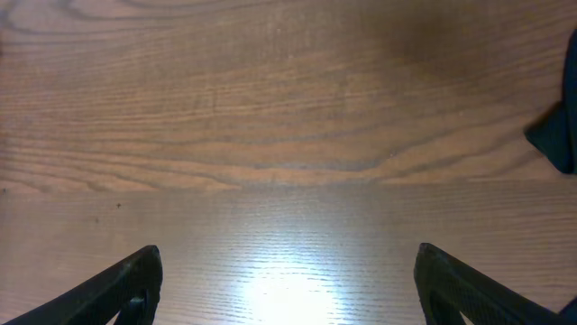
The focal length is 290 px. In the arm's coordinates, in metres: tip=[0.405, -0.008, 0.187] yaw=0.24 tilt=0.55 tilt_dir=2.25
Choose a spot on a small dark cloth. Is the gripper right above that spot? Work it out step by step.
Small dark cloth: pixel (552, 134)
Spot straight below the gripper: (337, 209)
Gap right in the picture ≈ 0.175 m
Gap up in the picture ≈ 0.066 m
Picture right, in the arm's axes = (cos(yaw), sin(yaw)) = (cos(0.24), sin(0.24)) = (0.971, 0.238)
Picture up, in the arm's axes = (-sin(yaw), cos(yaw)) = (-0.238, 0.971)
Move = gap right × picture right + gap up × picture up = 0.175 × (0.971, 0.238) + 0.066 × (-0.238, 0.971) = (0.154, 0.106) m
Target = tip + move = (0.405, -0.008) + (0.154, 0.106) = (0.559, 0.098) m
Distance to move = √(0.154² + 0.106²) = 0.187 m
Lined up (within 0.02 m)? 0.187 ≥ 0.02, so no
